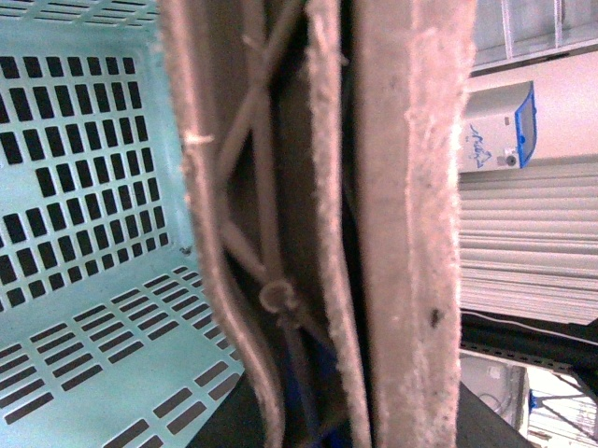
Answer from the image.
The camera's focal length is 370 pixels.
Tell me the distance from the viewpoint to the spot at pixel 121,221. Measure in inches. About 5.4 in
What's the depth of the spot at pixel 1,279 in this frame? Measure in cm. About 11.5 cm
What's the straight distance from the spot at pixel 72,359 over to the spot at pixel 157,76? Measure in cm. About 10.0 cm
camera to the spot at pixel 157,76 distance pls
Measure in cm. About 13.6 cm
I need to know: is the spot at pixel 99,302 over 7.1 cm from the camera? Yes
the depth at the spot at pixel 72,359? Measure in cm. About 11.0 cm
